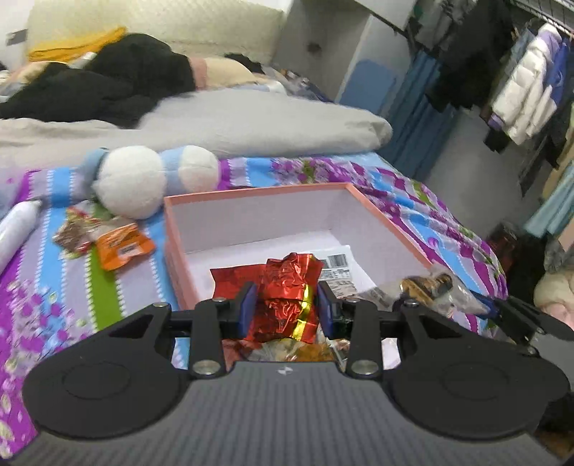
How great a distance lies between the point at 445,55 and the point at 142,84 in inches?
56.25

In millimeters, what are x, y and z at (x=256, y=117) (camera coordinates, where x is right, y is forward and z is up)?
(-89, 747, 318)

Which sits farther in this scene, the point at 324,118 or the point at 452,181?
the point at 452,181

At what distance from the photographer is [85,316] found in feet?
0.883

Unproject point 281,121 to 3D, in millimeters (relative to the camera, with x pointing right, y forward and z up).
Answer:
(-17, 778, 316)

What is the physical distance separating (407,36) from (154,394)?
2508 millimetres

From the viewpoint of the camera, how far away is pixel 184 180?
427mm

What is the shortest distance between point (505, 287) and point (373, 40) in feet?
6.042

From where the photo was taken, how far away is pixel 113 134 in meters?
0.501

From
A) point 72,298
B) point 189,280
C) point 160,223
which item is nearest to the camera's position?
point 189,280

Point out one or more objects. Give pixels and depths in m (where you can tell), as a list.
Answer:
- red foil snack packet (287, 289): 0.138 m
- grey duvet (215, 125): 0.646 m
- pink box (264, 189): 0.402 m
- rack (545, 16)
- white bottle (14, 229)

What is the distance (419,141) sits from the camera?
7.014 ft

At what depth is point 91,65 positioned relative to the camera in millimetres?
553

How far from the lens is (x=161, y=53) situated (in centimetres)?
65.1

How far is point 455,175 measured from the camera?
2.017 metres

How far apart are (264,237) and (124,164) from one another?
27.7 centimetres

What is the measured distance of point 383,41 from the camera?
63.64 inches

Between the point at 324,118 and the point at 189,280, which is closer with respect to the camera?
the point at 189,280
